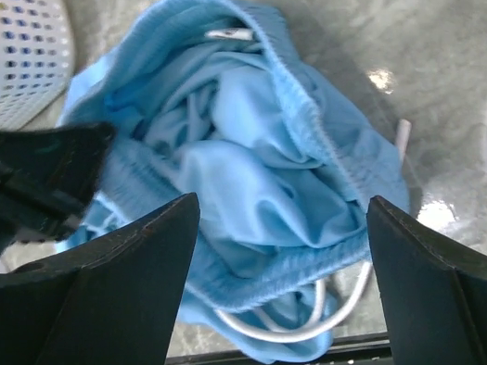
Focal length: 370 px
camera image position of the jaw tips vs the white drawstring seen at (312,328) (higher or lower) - Higher.
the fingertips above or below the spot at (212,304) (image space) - Above.
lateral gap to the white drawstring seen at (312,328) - 2 centimeters right.
